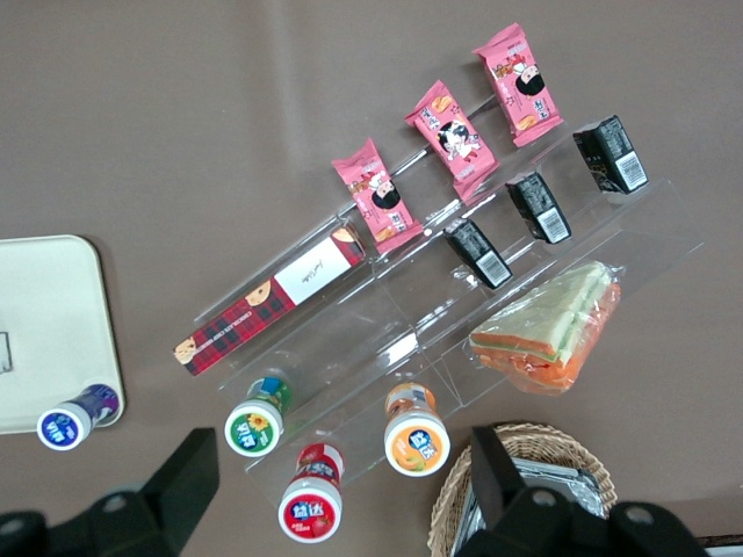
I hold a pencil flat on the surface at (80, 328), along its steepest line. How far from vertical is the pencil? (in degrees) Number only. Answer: 89
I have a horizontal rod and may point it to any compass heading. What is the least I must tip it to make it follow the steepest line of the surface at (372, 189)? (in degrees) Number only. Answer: 0
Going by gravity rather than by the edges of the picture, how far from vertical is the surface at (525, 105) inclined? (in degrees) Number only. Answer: 87
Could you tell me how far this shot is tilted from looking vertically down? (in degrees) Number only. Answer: 9
